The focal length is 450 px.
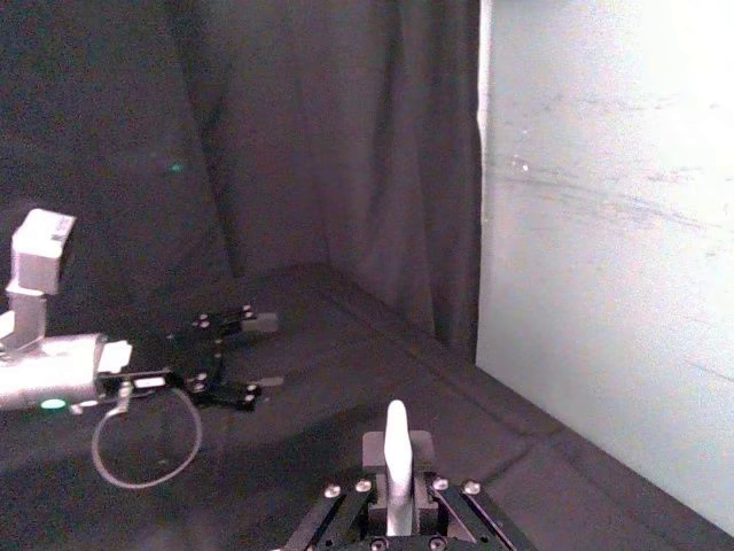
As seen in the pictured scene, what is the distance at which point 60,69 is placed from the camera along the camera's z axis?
643 millimetres

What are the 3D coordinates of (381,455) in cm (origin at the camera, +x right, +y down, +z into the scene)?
(0.5, 5.7, 14.4)

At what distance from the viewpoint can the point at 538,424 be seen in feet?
1.507

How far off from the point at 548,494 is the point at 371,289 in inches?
24.40

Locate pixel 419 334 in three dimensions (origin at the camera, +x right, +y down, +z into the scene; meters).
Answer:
(0.075, 0.082, 0.639)

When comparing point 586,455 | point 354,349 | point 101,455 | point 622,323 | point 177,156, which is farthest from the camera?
point 177,156

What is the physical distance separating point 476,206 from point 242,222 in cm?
44.5

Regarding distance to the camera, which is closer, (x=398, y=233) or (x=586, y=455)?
(x=586, y=455)

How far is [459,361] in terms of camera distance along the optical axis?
22.50 inches

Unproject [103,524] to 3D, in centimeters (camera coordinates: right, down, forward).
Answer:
(-22.4, 21.2, 38.2)

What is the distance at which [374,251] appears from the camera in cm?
93.0

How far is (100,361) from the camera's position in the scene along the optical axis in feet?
1.259

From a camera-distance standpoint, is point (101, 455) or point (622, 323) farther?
point (622, 323)

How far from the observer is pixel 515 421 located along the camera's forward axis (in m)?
0.466

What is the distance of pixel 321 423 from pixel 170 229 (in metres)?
0.491

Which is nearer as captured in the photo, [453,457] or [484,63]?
[453,457]

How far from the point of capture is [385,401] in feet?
1.686

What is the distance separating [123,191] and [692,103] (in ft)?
2.716

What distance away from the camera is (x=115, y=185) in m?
0.731

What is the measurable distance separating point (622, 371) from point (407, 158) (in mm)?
522

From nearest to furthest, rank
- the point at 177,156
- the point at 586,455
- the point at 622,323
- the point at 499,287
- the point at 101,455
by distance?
the point at 586,455, the point at 101,455, the point at 622,323, the point at 177,156, the point at 499,287

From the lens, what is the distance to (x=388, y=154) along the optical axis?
2.792ft

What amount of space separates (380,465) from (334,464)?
0.318m
